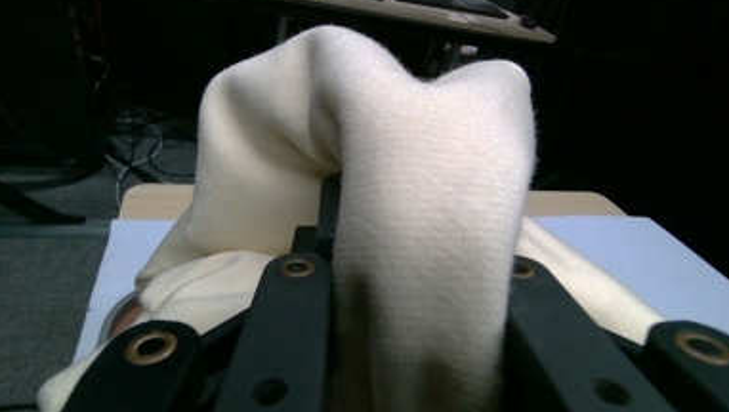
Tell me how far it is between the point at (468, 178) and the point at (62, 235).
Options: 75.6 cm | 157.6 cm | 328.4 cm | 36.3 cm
157.6 cm
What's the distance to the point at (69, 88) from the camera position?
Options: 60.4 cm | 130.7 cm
130.7 cm
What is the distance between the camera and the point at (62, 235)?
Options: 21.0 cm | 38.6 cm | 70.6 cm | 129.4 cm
129.4 cm
